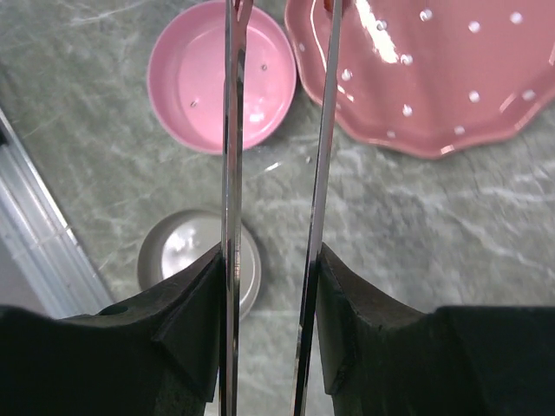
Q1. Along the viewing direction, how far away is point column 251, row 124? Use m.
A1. Depth: 0.270 m.

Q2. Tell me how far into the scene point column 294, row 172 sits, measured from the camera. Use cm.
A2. Maybe 28.6 cm.

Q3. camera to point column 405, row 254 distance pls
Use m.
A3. Close to 0.279 m.

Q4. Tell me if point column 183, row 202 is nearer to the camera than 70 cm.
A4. Yep.

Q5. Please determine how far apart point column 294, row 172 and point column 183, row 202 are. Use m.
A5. Straight line: 0.110 m.

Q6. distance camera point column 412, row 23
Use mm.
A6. 232 mm.

